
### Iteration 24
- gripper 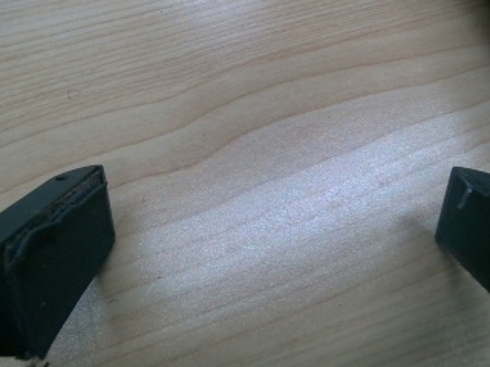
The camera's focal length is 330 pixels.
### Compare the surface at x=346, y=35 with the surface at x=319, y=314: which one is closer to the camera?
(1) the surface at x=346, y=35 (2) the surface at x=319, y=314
2

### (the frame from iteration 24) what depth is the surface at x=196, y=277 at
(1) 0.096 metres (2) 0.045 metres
1

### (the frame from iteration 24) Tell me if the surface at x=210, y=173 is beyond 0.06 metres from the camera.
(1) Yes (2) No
1


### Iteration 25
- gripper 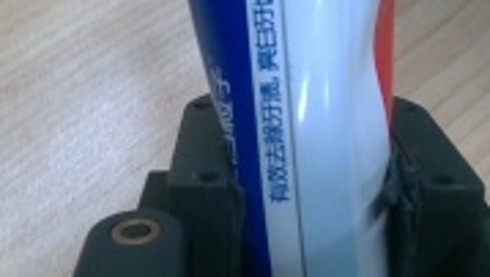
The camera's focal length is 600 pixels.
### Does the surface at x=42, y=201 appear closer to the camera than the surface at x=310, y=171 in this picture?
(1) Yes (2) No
2

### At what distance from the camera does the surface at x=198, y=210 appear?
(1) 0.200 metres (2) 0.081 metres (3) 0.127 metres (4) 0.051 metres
2

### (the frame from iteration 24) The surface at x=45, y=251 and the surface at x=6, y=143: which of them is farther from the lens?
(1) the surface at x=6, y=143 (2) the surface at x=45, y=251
1

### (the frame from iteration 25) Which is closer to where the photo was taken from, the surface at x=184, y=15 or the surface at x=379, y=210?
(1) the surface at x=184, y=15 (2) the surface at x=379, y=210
2

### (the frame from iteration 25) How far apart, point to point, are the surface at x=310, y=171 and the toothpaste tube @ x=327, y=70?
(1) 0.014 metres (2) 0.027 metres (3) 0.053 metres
1

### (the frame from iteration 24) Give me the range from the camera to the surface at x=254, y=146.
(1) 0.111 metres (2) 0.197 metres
1

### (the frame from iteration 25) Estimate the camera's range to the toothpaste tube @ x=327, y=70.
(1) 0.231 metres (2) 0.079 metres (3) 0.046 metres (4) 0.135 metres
2

